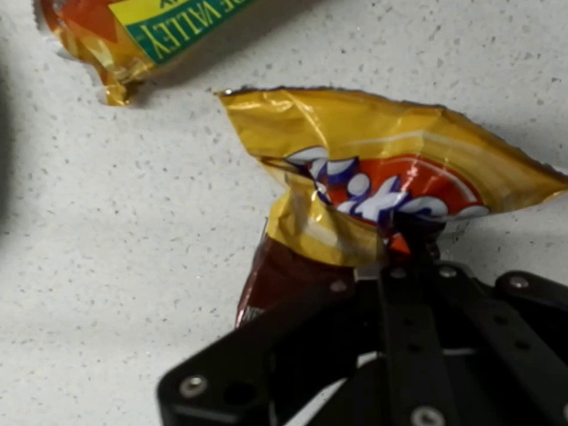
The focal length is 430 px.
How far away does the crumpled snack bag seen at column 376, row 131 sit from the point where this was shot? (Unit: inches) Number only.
5.3
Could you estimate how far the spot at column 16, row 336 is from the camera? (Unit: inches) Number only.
10.4
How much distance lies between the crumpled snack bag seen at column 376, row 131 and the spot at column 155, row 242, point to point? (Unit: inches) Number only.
5.5
